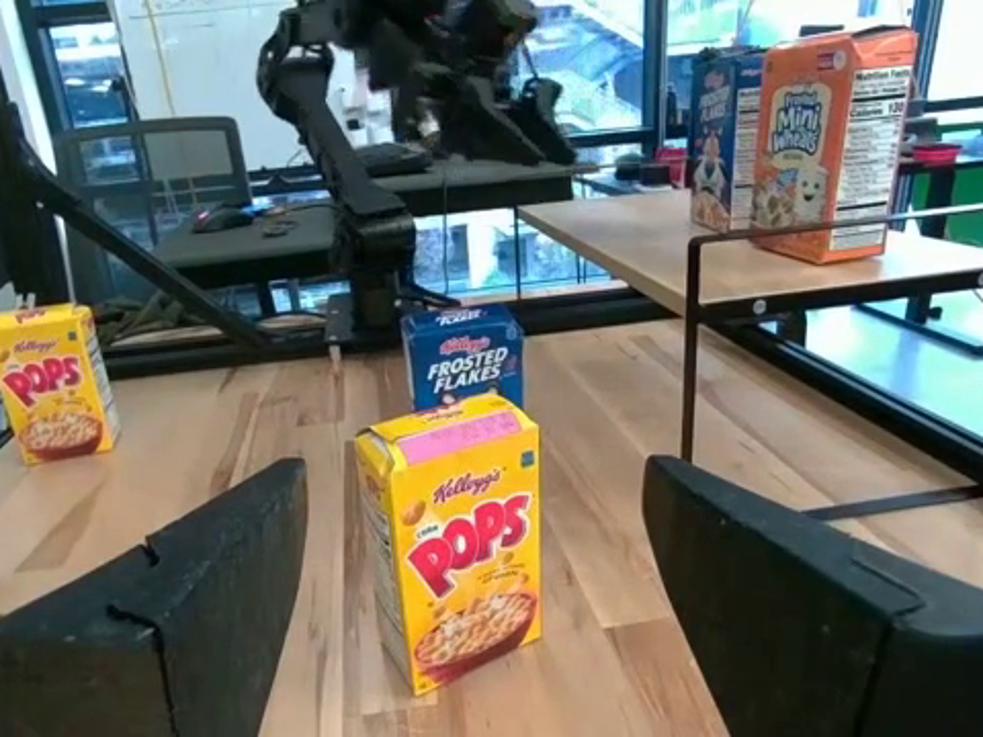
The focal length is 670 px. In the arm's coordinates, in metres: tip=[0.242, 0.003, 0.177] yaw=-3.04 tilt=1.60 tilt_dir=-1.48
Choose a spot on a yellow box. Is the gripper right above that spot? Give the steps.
Yellow box: at (453, 537)
Spot straight below the gripper: below the picture
Gap right in the picture ≈ -0.005 m
Gap up in the picture ≈ 0.151 m
Picture right, in the arm's axes = (cos(yaw), sin(yaw)) = (cos(-3.04), sin(-3.04)) = (-0.995, -0.101)
Picture up, in the arm's axes = (-sin(yaw), cos(yaw)) = (0.101, -0.995)
Move = gap right × picture right + gap up × picture up = -0.005 × (-0.995, -0.101) + 0.151 × (0.101, -0.995) = (0.020, -0.150) m
Target = tip + move = (0.242, 0.003) + (0.020, -0.150) = (0.262, -0.147) m
Length of the move = √(0.020² + (-0.150)²) = 0.151 m
Lined up (within 0.02 m)? 0.151 ≥ 0.02, so no
